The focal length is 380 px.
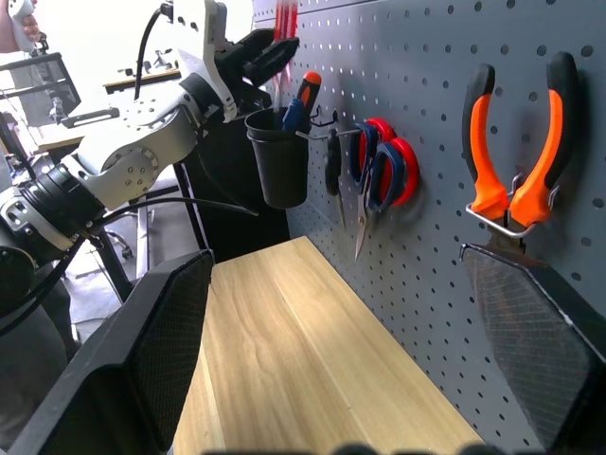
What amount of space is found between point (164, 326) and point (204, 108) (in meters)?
0.30

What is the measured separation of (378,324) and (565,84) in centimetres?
36.7

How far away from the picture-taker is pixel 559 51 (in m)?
0.18

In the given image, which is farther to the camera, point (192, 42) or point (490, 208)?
point (192, 42)

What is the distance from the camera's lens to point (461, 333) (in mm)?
322

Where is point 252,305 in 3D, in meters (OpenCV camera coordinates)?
(-0.068, 0.115, 0.558)

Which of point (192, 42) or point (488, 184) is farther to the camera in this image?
point (192, 42)

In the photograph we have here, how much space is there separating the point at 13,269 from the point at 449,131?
0.36 metres

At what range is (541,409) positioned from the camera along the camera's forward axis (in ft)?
0.23

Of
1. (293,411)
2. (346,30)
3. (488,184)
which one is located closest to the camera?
(488,184)

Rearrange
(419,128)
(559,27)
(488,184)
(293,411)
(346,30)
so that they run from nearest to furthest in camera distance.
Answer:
(559,27), (488,184), (419,128), (346,30), (293,411)

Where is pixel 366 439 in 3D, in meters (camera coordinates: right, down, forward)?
(0.068, 0.207, 0.364)

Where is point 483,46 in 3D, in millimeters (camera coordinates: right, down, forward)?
(110, -108, 219)

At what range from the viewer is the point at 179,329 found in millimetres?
79

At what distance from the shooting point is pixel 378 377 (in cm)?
42.0

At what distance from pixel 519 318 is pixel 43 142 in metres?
1.37

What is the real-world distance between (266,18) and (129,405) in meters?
0.60

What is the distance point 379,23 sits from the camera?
0.31m

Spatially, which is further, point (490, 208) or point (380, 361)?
point (380, 361)

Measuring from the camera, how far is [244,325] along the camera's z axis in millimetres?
523

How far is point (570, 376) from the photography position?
0.209ft

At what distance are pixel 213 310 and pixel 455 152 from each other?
0.42 meters

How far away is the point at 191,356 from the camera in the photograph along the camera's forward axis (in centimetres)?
8.5
